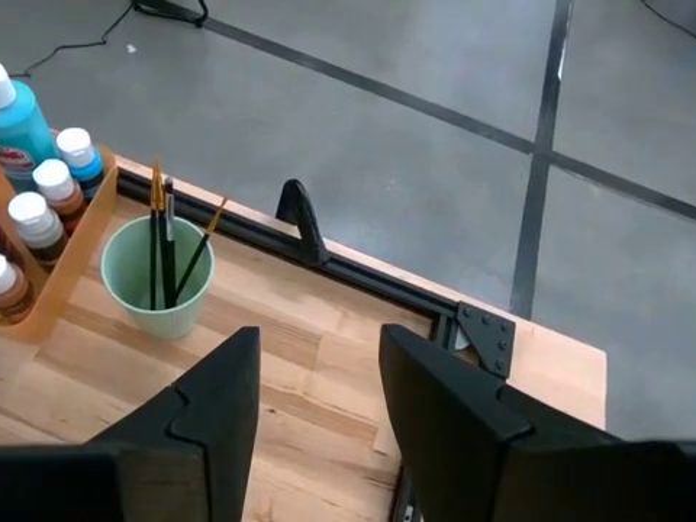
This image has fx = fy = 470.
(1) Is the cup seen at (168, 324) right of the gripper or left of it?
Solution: Left.
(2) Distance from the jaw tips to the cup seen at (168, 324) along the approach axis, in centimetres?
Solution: 23.7 cm.
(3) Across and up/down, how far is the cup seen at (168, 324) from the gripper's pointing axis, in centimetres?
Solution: Left: 10.3 cm, down: 12.3 cm.
